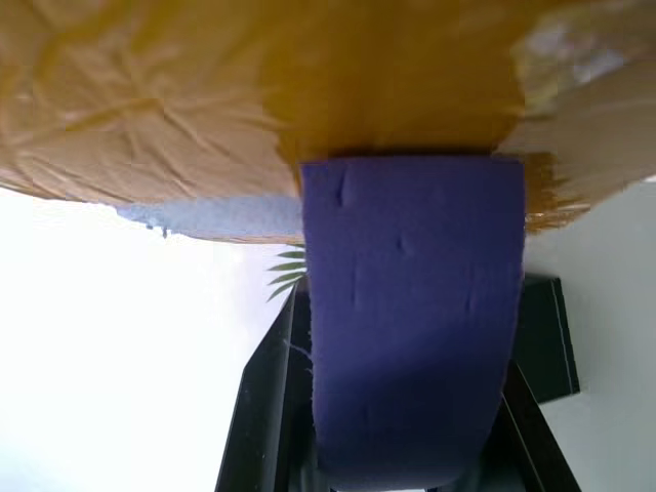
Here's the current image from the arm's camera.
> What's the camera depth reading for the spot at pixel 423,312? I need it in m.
0.051 meters
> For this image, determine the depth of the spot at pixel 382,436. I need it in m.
0.056 meters
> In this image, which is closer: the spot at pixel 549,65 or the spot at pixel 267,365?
the spot at pixel 549,65
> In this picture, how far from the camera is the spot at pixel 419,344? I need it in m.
0.052 meters
